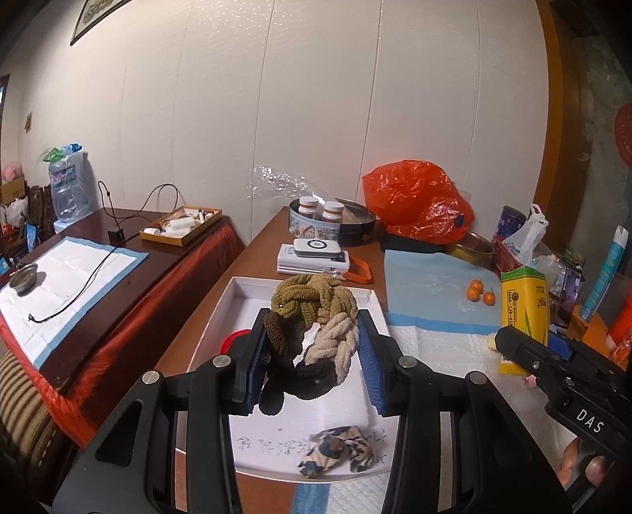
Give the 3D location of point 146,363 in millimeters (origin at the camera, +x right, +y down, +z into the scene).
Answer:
(-394, 248, 437)

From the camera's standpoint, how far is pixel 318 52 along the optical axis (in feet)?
2.017

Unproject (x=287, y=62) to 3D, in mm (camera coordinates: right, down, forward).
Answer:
(-88, -686, 645)

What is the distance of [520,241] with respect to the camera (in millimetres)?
544

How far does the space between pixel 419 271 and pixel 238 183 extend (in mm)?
718

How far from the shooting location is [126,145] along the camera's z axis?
0.846 m

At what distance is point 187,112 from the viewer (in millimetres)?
762

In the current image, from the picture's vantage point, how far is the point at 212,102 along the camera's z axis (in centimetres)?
73.8

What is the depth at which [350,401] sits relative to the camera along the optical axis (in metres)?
0.266

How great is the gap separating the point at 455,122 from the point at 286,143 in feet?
2.030

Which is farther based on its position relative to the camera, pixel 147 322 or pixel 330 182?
pixel 330 182

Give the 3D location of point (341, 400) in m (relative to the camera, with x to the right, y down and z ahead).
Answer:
(0.036, 0.178, 0.267)

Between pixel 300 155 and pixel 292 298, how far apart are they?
801mm

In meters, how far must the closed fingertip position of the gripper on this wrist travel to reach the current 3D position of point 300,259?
0.363

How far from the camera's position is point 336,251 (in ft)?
1.651

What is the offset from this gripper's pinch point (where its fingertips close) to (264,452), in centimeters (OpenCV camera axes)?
(-5.2, 17.3, 6.6)

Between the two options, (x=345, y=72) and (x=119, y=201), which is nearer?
(x=345, y=72)

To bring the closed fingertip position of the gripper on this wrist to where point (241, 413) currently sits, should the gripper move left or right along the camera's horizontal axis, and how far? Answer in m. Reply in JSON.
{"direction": "left", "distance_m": 0.022}

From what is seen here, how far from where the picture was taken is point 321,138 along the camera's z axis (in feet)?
2.524

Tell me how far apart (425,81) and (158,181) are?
117.5 cm

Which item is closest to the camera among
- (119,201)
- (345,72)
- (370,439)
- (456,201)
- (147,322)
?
(370,439)

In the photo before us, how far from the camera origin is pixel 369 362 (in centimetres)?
8.5

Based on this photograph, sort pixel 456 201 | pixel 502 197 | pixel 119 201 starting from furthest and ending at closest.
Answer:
pixel 119 201 → pixel 502 197 → pixel 456 201

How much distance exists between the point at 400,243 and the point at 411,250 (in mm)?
36

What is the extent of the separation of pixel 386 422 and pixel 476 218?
871 mm

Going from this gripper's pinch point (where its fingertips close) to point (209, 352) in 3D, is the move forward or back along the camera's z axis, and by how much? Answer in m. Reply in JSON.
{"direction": "forward", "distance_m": 0.163}

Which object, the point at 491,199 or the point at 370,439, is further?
the point at 491,199
